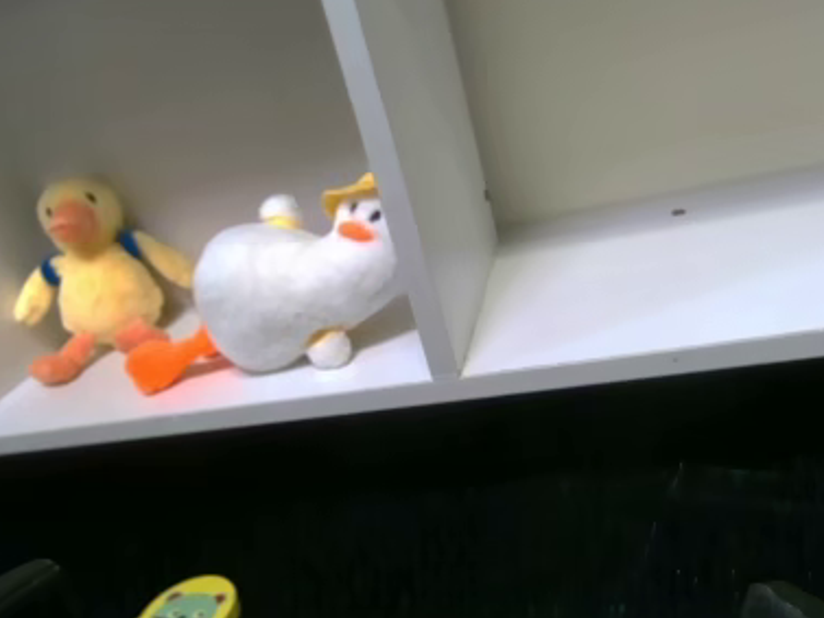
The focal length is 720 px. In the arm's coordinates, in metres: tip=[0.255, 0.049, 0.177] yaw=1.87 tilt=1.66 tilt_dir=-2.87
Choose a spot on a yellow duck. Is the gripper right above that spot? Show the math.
Yellow duck: at (95, 269)
Where the gripper would land: below the image
Error right in the image ≈ -0.210 m
Error up in the image ≈ 0.286 m
Image right, in the arm's axes = (cos(yaw), sin(yaw)) = (cos(1.87), sin(1.87)) = (-0.295, 0.956)
Image up, in the arm's axes = (-sin(yaw), cos(yaw)) = (-0.956, -0.295)
Move = error right × image right + error up × image up = -0.210 × (-0.295, 0.956) + 0.286 × (-0.956, -0.295) = (-0.211, -0.285) m
Goal = tip + move = (0.255, 0.049) + (-0.211, -0.285) = (0.044, -0.236) m
Distance to move = √((-0.211)² + (-0.285)²) = 0.355 m
Lined up (within 0.02 m)? 0.355 ≥ 0.02, so no
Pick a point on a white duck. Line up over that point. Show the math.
White duck: at (291, 287)
Where the gripper would land: below the image
Error right in the image ≈ -0.079 m
Error up in the image ≈ 0.210 m
Image right, in the arm's axes = (cos(yaw), sin(yaw)) = (cos(1.87), sin(1.87)) = (-0.295, 0.956)
Image up, in the arm's axes = (-sin(yaw), cos(yaw)) = (-0.956, -0.295)
Move = error right × image right + error up × image up = -0.079 × (-0.295, 0.956) + 0.210 × (-0.956, -0.295) = (-0.177, -0.137) m
Goal = tip + move = (0.255, 0.049) + (-0.177, -0.137) = (0.078, -0.088) m
Distance to move = √((-0.177)² + (-0.137)²) = 0.224 m
Lined up already (within 0.02 m)? 0.224 ≥ 0.02, so no
